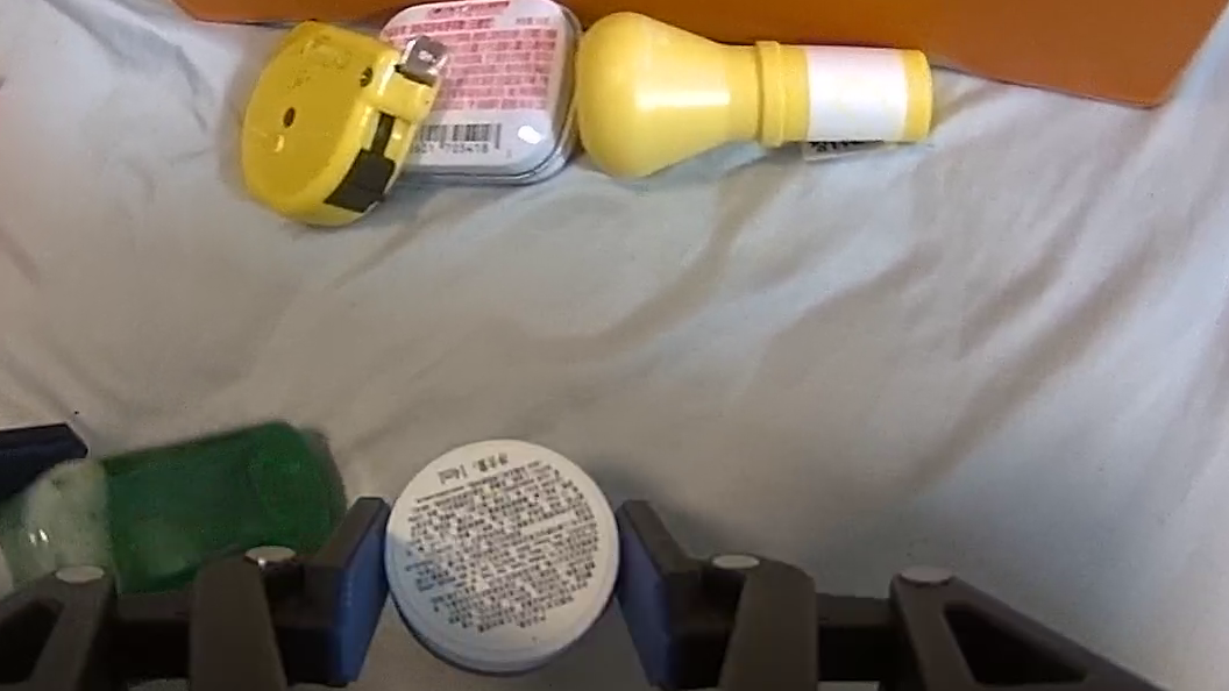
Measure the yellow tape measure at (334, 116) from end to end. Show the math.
Actual span: about 4.7 cm
Edges: (294, 220), (367, 33)
Span in the image = sqrt((367 - 294)^2 + (220 - 33)^2) = 201 px
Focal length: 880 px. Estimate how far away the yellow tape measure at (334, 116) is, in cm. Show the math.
Distance from the camera = focal length * actual span / span in the image = 880 * 4.7 / 201 = 20.6 cm
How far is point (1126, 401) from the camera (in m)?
0.154
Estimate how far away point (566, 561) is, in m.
0.119
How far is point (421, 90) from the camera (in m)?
0.193
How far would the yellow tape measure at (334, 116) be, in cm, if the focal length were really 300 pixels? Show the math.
Distance from the camera = focal length * actual span / span in the image = 300 * 4.7 / 201 = 7.0 cm
